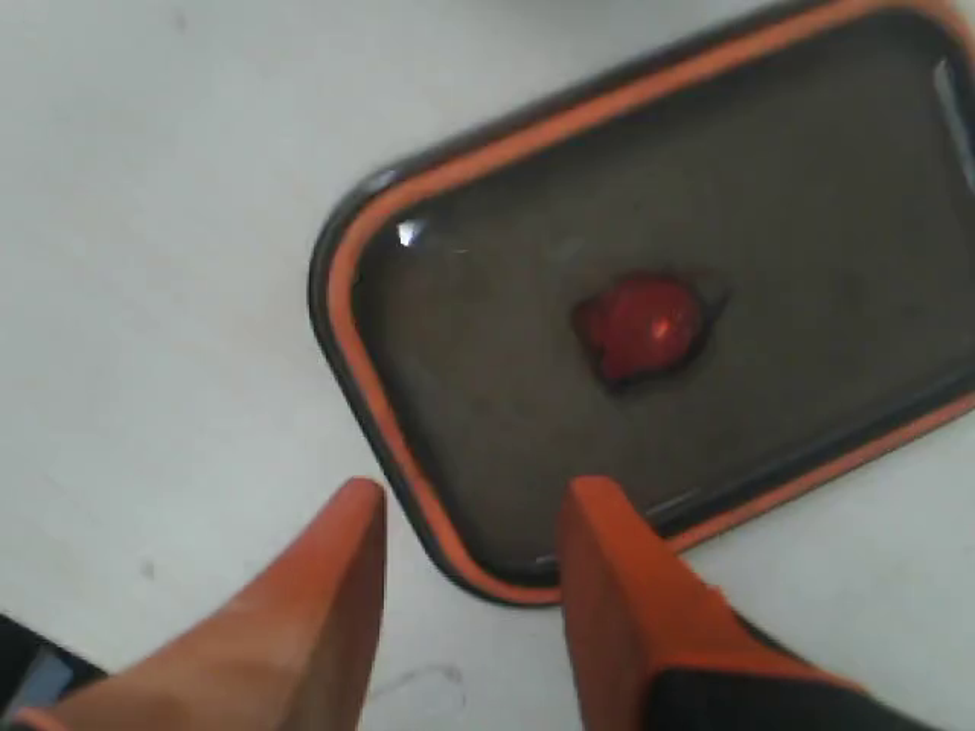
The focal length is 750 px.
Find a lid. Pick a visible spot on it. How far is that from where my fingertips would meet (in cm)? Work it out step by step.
Where the fingertips would meet: pixel (482, 532), depth ~ 12.0 cm
Lid: pixel (792, 213), depth ~ 23.6 cm
Ahead = object depth - fingertip depth = 23.6 - 12.0 = 11.6 cm
Right of the fingertips ~ 9.6 cm
Down from the fingertips ~ -6.9 cm
Total distance = sqrt(ahead**2 + right**2 + down**2) = sqrt(11.6**2 + 9.6**2 + (-6.9)**2) = 16.6 cm
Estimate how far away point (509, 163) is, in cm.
21.5
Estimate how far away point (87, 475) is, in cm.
21.2
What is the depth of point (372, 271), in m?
0.215
